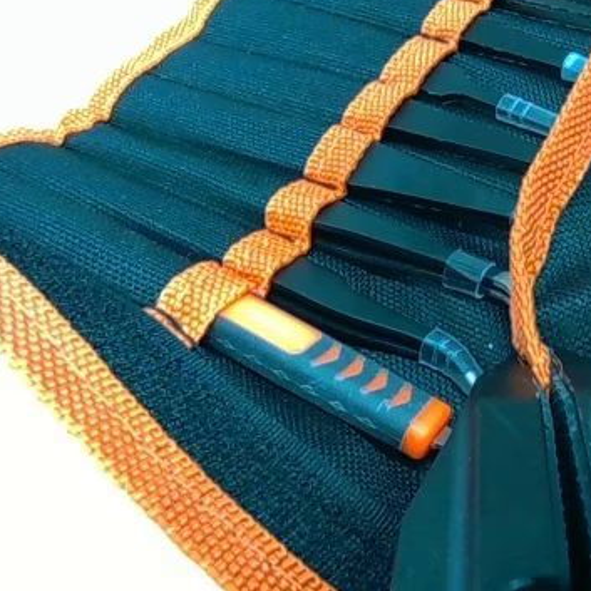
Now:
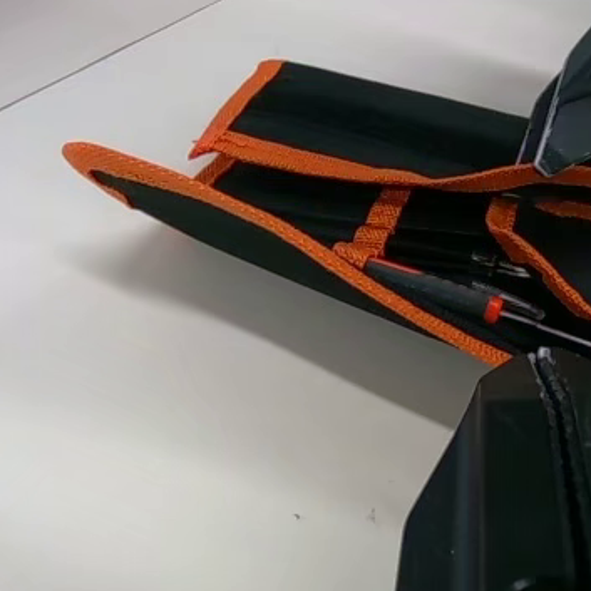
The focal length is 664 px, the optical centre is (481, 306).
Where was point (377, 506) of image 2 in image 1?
hidden
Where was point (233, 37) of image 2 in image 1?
out of view
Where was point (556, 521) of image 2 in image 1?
on the gripper
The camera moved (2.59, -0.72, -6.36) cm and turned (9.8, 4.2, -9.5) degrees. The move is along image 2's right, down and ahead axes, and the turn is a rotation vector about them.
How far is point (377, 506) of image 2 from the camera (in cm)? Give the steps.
Same point in image 1: hidden, so can't triangulate
Estimated depth ≈ 14.9 cm
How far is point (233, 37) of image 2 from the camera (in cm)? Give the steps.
Same point in image 1: out of view, so can't triangulate
Estimated depth ≈ 28.7 cm
